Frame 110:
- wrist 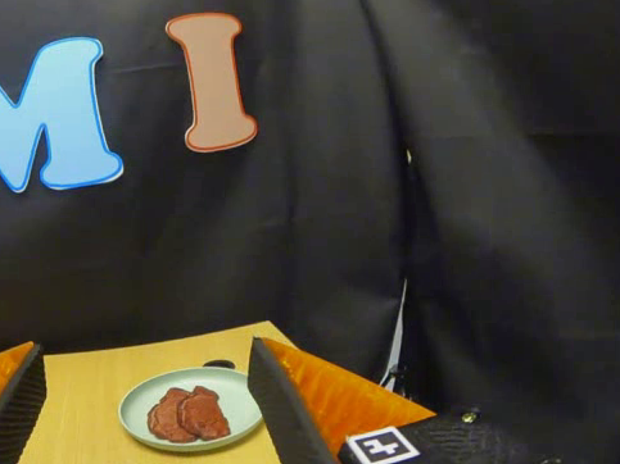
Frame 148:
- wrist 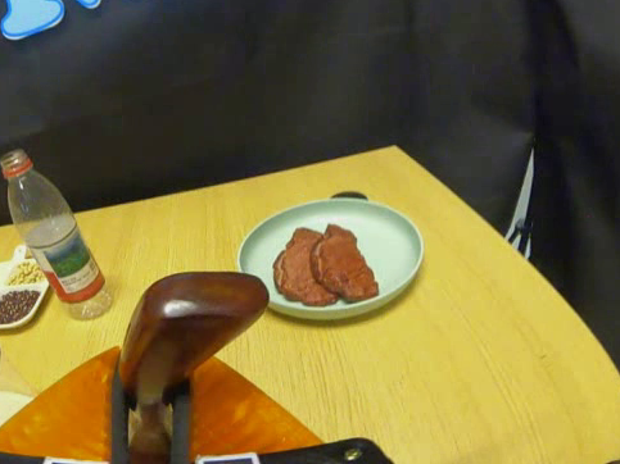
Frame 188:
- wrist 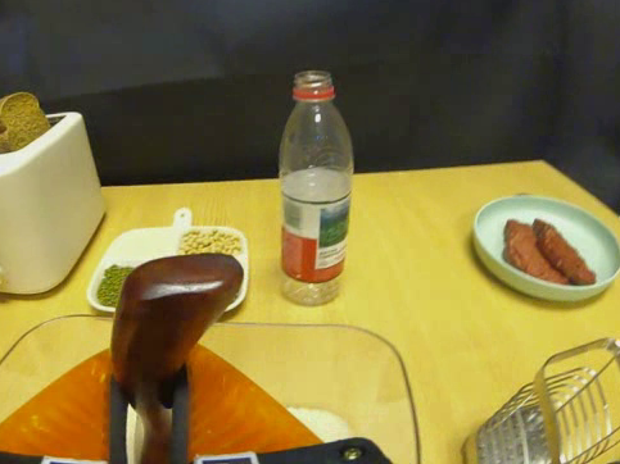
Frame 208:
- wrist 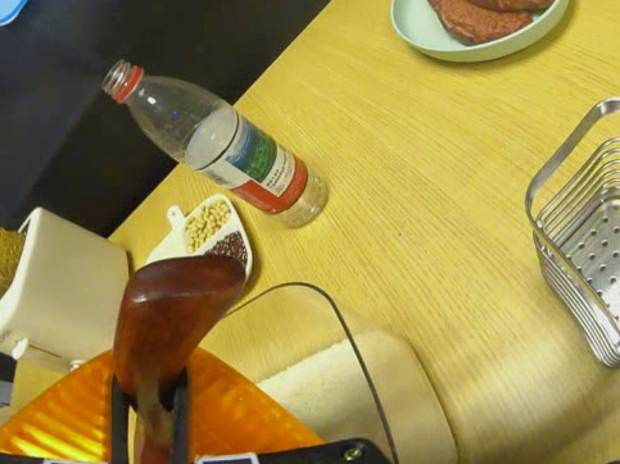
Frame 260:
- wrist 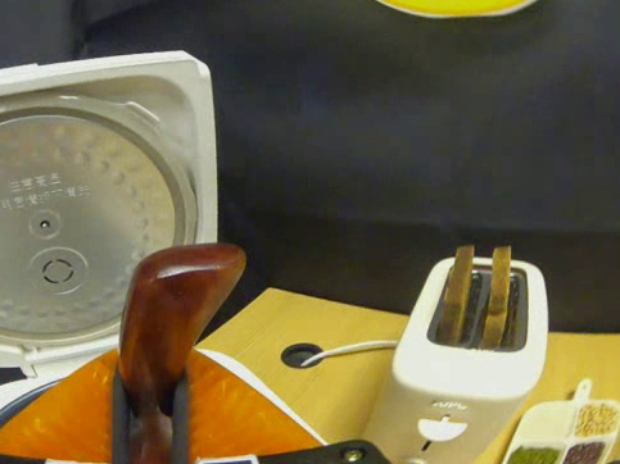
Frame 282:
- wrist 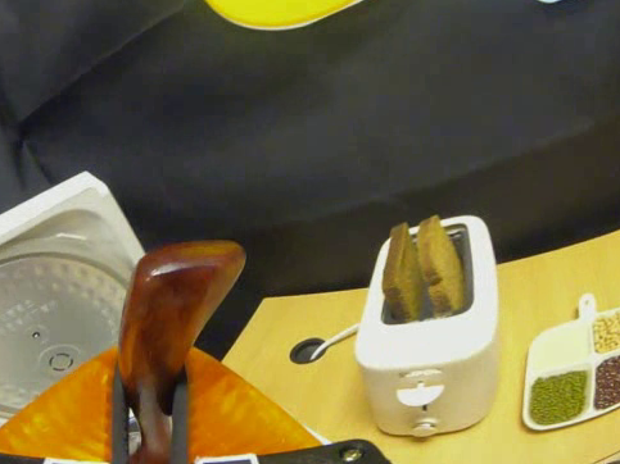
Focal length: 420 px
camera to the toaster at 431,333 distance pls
332 mm.

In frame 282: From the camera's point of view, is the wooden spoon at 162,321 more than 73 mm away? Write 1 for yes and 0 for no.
1

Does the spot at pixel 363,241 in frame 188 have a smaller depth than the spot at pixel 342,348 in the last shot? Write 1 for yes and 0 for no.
1

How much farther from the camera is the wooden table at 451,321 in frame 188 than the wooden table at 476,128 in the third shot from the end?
58 mm.

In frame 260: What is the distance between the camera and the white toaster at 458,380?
268 mm.

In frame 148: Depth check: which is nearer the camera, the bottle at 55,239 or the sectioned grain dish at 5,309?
The bottle.

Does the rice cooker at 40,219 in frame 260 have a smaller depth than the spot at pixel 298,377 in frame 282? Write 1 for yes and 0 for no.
1

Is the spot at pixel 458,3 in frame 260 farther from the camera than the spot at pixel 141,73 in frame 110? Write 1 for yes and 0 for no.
0

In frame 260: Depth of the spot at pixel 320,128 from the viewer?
554 mm.

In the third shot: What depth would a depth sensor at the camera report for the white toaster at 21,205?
302 mm.

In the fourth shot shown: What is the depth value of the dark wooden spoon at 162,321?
85 mm.

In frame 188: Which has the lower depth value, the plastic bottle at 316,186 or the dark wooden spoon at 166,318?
The dark wooden spoon.

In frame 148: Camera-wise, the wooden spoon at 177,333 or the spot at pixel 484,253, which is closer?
The wooden spoon at 177,333.

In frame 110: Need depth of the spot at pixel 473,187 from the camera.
671 mm.

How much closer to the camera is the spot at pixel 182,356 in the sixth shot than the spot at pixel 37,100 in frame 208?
350 mm.

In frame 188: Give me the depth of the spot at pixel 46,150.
336 mm.

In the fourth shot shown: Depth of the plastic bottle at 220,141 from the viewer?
293 mm.

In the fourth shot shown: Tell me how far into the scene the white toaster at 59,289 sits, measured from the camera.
380 mm.

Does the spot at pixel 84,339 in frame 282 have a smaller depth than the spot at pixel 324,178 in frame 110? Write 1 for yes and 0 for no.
1

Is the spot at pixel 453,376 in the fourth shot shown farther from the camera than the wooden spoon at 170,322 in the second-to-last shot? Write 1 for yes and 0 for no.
1

